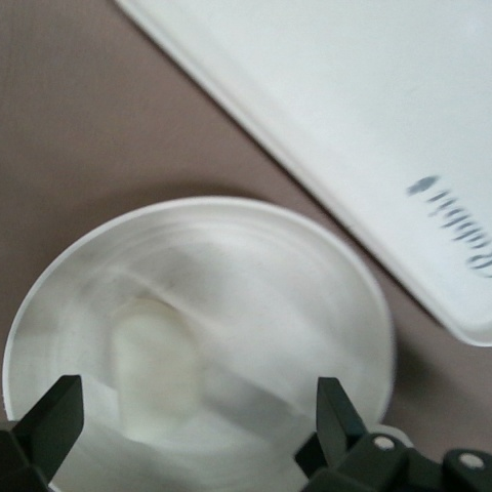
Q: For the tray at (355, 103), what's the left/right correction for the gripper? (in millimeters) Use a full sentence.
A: The TCP must translate sideways to align with the tray at (355, 103), by 71 millimeters right.
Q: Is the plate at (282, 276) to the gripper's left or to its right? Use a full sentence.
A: To grasp the plate at (282, 276), the jaws have to slide right.
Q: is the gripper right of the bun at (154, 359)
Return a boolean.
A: true
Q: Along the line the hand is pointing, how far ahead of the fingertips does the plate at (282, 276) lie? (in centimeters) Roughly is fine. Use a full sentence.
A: The along-axis distance from the fingertips to the plate at (282, 276) works out to 4 centimeters.
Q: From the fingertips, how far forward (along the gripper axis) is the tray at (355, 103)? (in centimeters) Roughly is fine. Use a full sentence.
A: Depth-wise, along the approach, the tray at (355, 103) lies in front of the fingers by 3 centimeters.
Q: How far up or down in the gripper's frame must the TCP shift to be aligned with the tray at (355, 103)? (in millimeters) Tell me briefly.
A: You'd move 129 millimeters up.
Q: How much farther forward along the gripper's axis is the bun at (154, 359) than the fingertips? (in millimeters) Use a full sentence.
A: Along the tool axis, the bun at (154, 359) sits beyond the tool tip by 38 millimeters.
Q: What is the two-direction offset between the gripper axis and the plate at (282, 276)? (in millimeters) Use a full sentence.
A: It's 40 millimeters right and 46 millimeters up in the gripper's frame.
